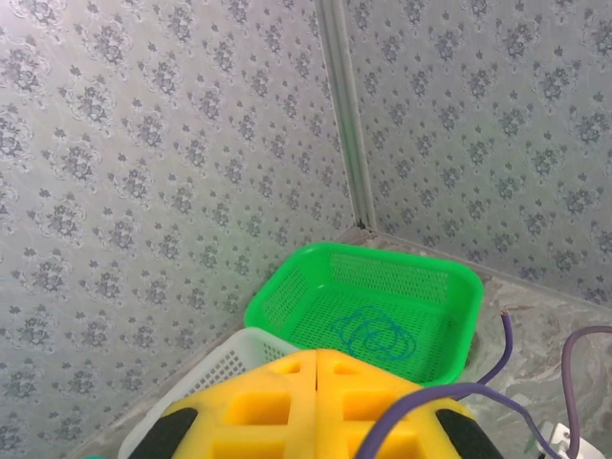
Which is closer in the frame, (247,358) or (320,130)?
(247,358)

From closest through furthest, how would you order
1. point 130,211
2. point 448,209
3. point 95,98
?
point 95,98
point 130,211
point 448,209

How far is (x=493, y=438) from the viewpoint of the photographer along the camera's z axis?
20.07 inches

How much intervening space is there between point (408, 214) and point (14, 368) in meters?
0.82

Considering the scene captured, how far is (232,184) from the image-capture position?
730mm

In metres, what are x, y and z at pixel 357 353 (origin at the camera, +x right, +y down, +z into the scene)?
(0.082, 0.218, 0.664)

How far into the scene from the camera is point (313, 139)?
2.770ft

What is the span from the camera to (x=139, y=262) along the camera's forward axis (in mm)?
641

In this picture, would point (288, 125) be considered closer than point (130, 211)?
No

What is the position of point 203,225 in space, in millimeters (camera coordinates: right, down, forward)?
(-203, -9, 709)

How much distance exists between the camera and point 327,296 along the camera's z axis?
79.6 cm

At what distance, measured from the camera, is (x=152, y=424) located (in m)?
0.53

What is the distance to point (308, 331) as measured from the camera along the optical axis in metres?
0.73

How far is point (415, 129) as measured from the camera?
78.3cm

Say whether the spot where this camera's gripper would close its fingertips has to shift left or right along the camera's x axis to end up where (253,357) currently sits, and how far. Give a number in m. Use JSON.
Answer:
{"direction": "left", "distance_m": 0.097}

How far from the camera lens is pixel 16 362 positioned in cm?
55.0

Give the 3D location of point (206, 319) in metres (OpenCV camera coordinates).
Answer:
(-0.215, 0.185, 0.771)

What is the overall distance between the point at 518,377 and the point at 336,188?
0.56 metres

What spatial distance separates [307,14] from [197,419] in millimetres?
824

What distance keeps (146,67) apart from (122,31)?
5.5 cm

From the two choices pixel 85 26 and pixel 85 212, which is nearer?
pixel 85 26

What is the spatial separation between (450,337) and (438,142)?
0.38 m

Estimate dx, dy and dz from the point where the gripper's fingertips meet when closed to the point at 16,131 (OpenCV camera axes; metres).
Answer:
(-0.382, -0.163, 0.388)

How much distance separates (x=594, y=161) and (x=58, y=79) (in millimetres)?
791

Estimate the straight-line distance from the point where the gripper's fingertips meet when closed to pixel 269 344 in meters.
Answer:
0.54

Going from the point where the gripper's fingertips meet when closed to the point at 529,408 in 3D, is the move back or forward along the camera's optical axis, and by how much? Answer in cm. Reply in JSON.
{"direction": "forward", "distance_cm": 43.7}

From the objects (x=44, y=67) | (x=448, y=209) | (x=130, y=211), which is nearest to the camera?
(x=44, y=67)
